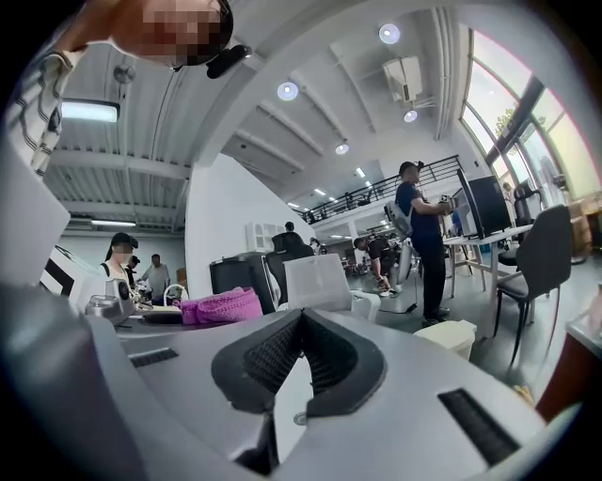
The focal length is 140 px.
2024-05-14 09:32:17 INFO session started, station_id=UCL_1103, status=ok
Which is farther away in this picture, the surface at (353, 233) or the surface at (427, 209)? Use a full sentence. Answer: In this photo, of the surface at (353, 233) and the surface at (427, 209), the more distant one is the surface at (353, 233).
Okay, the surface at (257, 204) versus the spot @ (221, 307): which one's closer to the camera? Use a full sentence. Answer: Out of the surface at (257, 204) and the spot @ (221, 307), closest to the camera is the spot @ (221, 307).
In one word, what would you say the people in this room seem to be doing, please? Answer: Working
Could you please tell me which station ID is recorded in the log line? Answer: UCL_1103
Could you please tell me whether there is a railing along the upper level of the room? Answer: Yes, there is.
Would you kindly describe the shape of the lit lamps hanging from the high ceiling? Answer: The hanging lamps look round.
